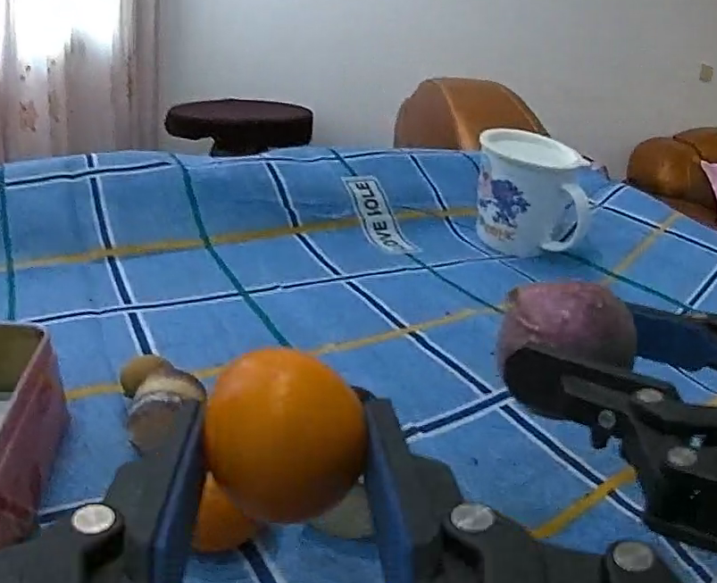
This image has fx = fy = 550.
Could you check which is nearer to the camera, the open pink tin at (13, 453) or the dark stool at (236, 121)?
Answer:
The open pink tin is closer.
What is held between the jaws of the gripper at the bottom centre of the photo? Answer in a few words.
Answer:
A round orange fruit
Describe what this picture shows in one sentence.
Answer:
Robot grippers hold a round orange fruit and a purplish round object over a blue checked cloth with a white floral mug on it, with a dark stool and brown leather-like seats in the background.
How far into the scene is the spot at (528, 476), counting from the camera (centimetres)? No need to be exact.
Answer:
Somewhere near 24 centimeters.
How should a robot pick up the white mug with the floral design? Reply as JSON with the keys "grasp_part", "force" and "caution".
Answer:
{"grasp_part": "handle", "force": "gentle but firm", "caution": "keep it upright in case there is liquid inside, and avoid knocking it"}
